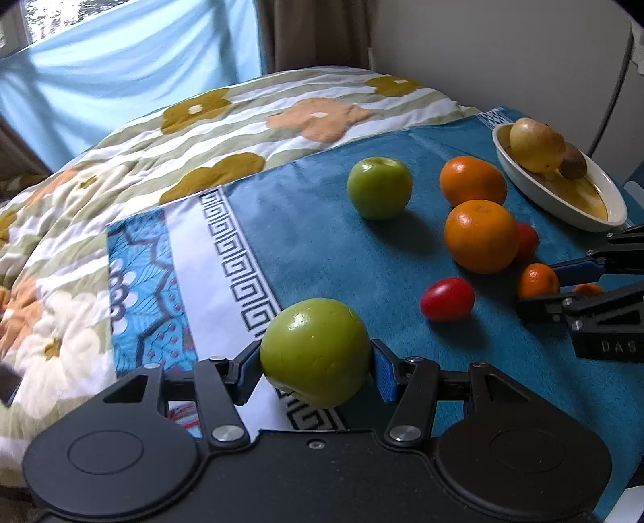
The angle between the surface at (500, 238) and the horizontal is 38°.
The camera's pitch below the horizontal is 51°.
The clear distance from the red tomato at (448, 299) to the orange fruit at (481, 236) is 2.0 cm.
